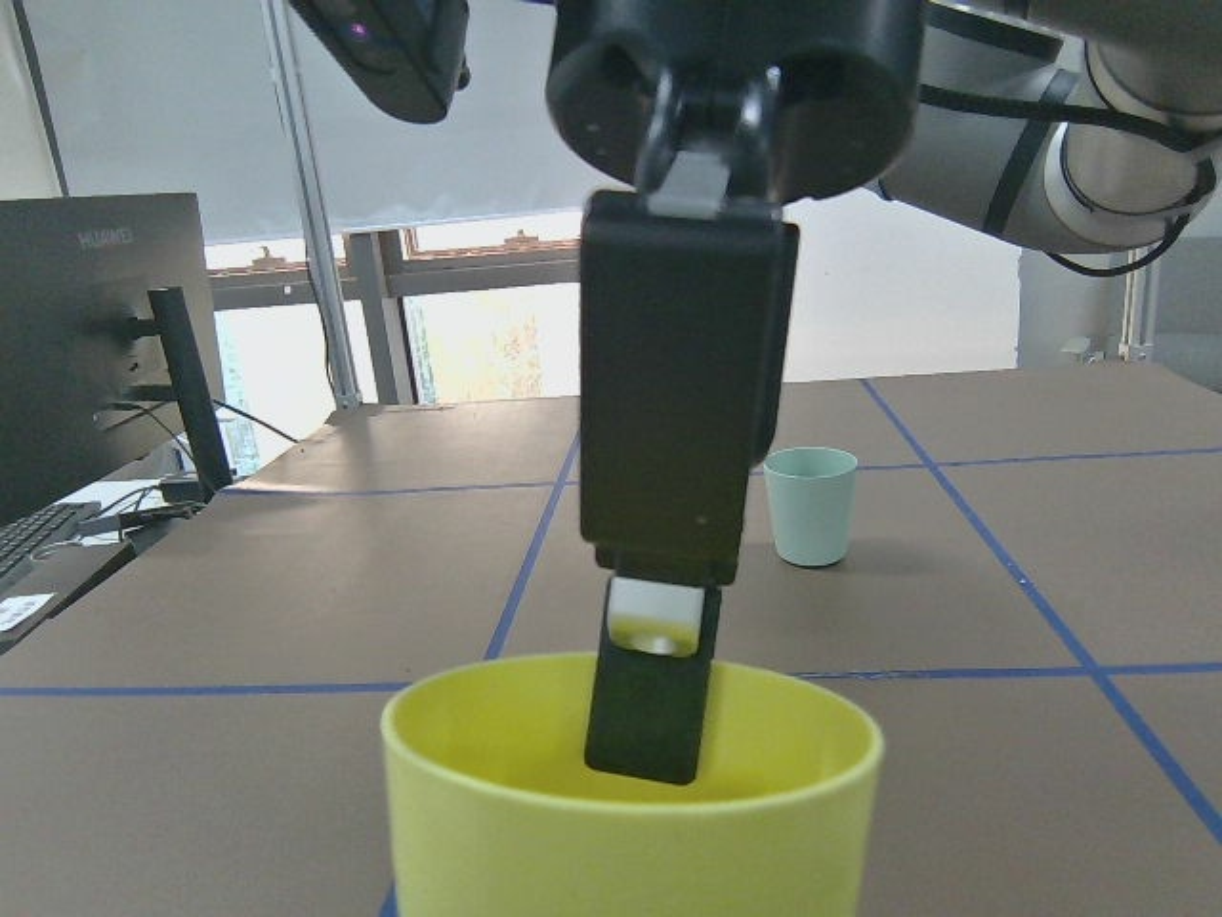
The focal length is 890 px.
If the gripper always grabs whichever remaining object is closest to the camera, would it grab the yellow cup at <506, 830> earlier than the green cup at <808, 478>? yes
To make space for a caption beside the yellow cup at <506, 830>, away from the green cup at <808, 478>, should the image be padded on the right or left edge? left
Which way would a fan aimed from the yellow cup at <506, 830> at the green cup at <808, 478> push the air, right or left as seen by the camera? right
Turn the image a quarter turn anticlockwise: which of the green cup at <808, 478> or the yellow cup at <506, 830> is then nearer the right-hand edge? the yellow cup
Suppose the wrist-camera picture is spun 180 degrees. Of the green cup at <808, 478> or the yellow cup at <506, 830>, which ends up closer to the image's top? the yellow cup
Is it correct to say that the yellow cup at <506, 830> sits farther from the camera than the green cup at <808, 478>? no
